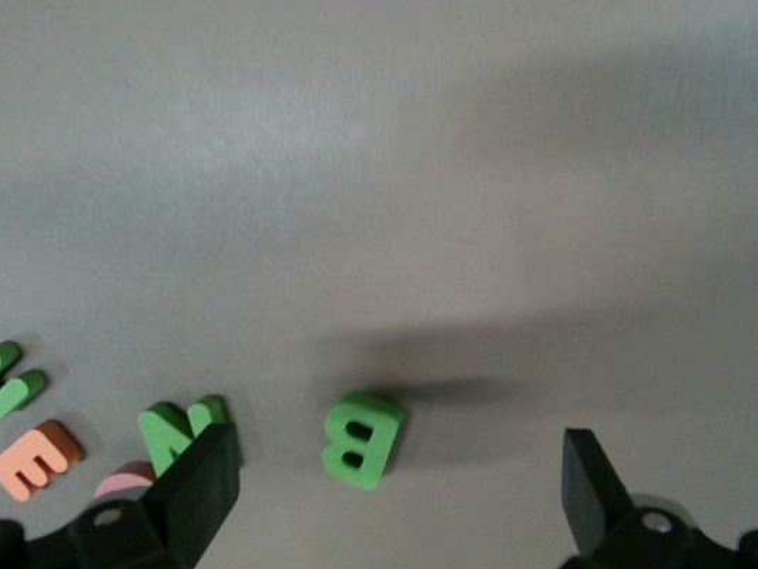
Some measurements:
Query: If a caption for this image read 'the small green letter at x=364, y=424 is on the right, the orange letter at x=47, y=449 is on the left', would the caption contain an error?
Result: no
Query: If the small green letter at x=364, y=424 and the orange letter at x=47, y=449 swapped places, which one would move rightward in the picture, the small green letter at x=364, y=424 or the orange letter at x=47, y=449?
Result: the orange letter
